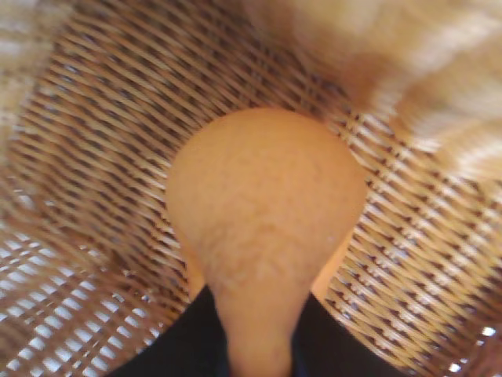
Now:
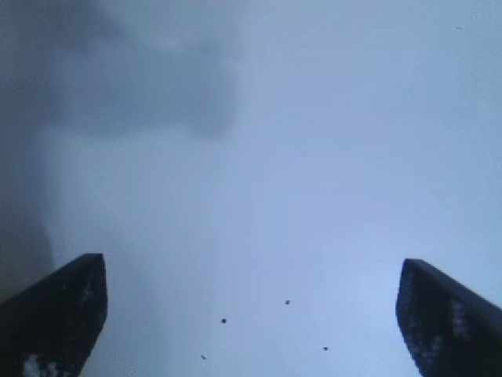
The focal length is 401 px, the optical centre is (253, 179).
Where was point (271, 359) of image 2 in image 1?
out of view
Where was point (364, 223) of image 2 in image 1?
out of view
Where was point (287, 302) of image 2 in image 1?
out of view
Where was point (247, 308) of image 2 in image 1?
out of view
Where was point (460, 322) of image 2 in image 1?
on the gripper
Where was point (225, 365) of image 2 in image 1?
out of view
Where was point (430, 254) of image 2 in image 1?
out of view
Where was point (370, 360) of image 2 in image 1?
out of view
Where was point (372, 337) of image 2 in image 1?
out of view
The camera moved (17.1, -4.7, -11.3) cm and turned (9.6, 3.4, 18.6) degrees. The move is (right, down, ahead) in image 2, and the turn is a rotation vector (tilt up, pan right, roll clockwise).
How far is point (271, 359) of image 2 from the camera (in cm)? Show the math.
Match in image 1: out of view, so can't triangulate
Depth by eye ≈ 29.7 cm
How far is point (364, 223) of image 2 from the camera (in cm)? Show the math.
Match in image 1: out of view, so can't triangulate
Depth by eye ≈ 29.6 cm
